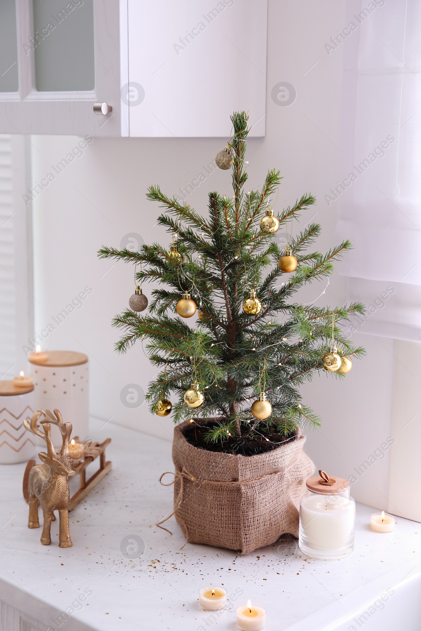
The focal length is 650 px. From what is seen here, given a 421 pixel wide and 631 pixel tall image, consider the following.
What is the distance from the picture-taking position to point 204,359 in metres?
0.86

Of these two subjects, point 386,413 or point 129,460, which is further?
point 129,460

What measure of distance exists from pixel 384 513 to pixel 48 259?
1033 millimetres

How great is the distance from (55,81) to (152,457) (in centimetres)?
74

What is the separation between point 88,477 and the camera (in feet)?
3.94

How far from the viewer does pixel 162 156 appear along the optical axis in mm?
1333

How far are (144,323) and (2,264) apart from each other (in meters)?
0.93

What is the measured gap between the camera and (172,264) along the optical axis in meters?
0.89

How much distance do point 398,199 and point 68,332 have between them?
37.8 inches

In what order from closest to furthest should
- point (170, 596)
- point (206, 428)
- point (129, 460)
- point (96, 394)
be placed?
point (170, 596) → point (206, 428) → point (129, 460) → point (96, 394)

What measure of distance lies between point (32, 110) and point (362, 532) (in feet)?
2.73

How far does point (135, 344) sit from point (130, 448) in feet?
0.75

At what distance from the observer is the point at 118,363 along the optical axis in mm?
1526

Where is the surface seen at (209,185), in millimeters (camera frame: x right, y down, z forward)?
(-3, -249, 1255)

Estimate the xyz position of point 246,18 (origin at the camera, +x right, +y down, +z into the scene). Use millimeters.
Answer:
(61, -494, 1087)

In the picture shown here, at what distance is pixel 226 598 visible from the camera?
2.70 ft

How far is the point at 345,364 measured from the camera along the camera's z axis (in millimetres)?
889

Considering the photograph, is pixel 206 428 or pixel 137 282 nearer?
pixel 206 428

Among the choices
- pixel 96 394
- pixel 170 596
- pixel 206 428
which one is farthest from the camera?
pixel 96 394

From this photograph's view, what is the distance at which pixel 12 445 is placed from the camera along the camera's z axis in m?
1.27

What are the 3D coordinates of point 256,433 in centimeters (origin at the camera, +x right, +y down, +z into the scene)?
(7, 18, 98)

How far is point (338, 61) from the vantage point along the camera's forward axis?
104 centimetres

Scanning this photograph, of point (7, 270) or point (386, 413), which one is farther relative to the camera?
point (7, 270)
